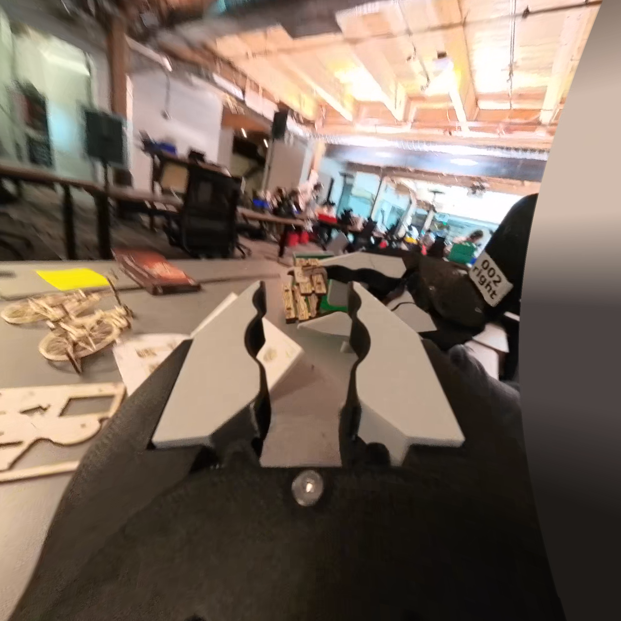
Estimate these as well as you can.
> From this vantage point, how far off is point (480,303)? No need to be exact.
Approximately 22 centimeters.
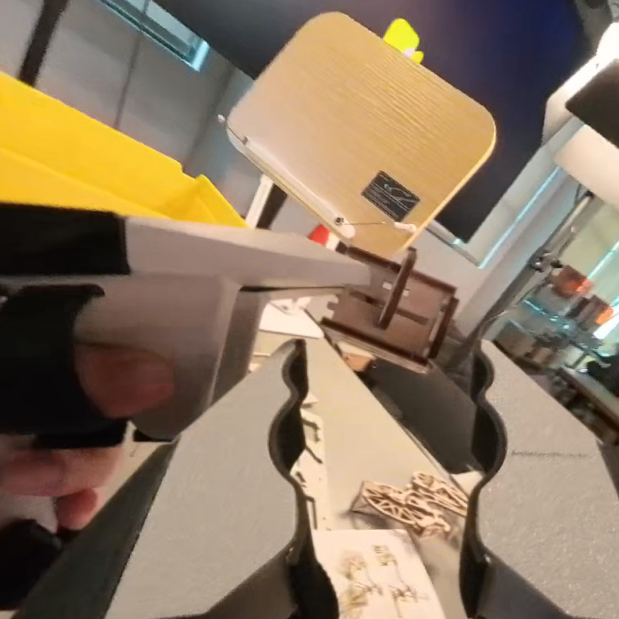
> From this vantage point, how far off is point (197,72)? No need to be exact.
Approximately 293 centimeters.
